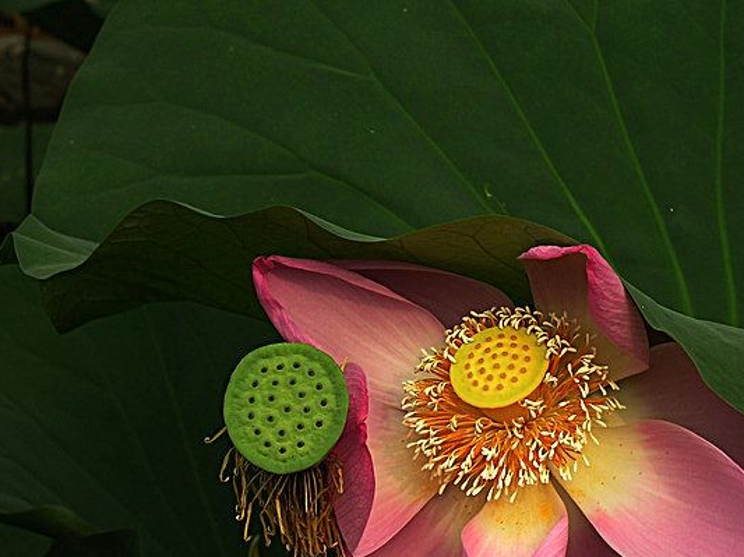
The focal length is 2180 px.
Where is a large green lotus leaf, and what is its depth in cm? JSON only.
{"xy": [468, 250], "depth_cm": 79.8}
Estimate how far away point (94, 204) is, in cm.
101.6
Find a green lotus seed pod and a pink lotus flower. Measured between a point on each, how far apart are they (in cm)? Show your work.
Green lotus seed pod: pixel (285, 406), depth ≈ 71.9 cm
Pink lotus flower: pixel (529, 493), depth ≈ 78.1 cm
Offset across the image ≈ 8.5 cm
Depth offset = 78.1 - 71.9 = 6.2 cm
Distance = √(offset across the image² + depth offset²) = √(8.5² + 6.2²) = 10.5 cm
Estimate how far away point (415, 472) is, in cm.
78.5
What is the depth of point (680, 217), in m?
1.04
